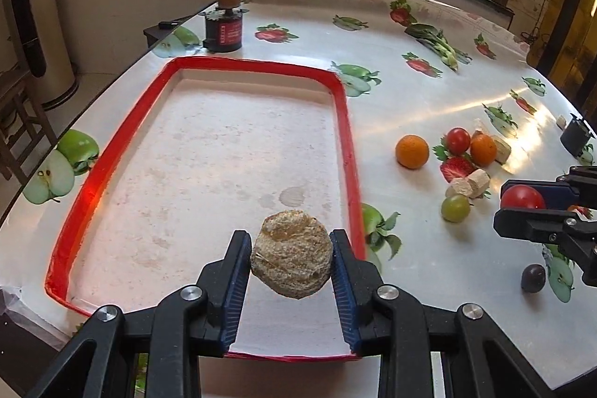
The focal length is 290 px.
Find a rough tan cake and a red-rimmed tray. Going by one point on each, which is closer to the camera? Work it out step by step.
Rough tan cake: pixel (291, 253), depth ≈ 10.4 cm
Red-rimmed tray: pixel (348, 157), depth ≈ 24.6 cm
Depths: 10.4 < 24.6
Answer: rough tan cake
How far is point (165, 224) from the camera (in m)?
0.203
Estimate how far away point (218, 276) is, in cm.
9.2
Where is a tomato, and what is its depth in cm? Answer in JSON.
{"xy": [522, 198], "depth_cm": 13.1}
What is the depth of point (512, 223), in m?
0.128
